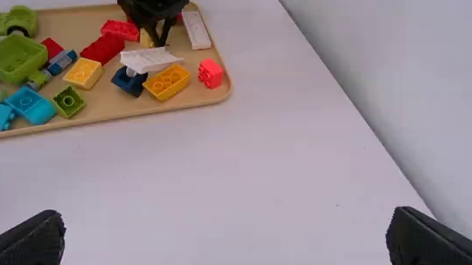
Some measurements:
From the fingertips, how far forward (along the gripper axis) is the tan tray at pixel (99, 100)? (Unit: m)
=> That'd be 0.358 m.
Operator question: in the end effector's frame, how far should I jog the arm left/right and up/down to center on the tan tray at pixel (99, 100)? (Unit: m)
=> Move the gripper 0.179 m to the left and 0.131 m down.
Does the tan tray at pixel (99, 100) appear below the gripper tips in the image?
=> No.
